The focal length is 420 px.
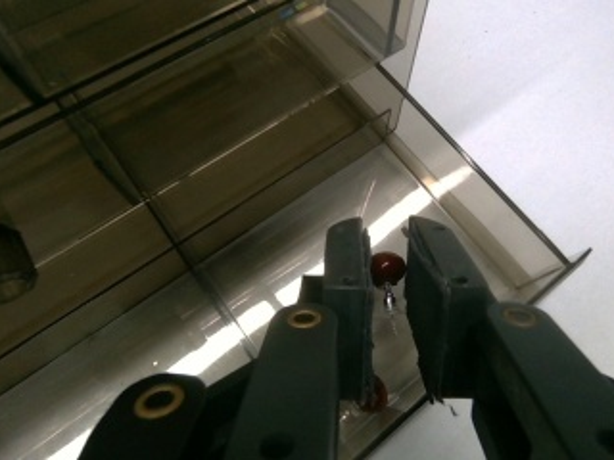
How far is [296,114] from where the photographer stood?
10.7 centimetres

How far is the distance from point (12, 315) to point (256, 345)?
2.19 inches

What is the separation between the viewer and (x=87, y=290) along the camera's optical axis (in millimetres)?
103

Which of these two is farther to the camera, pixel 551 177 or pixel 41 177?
pixel 551 177

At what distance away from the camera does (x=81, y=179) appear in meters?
0.08

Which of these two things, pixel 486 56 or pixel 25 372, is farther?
pixel 486 56

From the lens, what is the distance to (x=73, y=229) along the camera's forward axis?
8.6 cm

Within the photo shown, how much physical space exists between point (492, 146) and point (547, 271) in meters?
0.05

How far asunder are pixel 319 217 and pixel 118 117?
0.07 m

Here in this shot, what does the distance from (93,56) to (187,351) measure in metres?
0.08

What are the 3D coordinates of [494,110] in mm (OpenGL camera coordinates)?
(69, 44, -148)

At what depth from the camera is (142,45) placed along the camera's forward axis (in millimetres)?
66

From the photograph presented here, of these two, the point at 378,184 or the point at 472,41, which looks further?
the point at 472,41

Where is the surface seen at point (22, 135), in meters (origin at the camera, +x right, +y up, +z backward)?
(-0.042, 0.014, -0.065)

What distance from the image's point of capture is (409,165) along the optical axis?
13.5 centimetres

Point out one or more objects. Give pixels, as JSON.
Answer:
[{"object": "thin wire", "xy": [388, 269]}]

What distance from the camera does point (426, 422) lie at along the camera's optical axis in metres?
0.11

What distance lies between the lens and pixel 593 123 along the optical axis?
144 millimetres
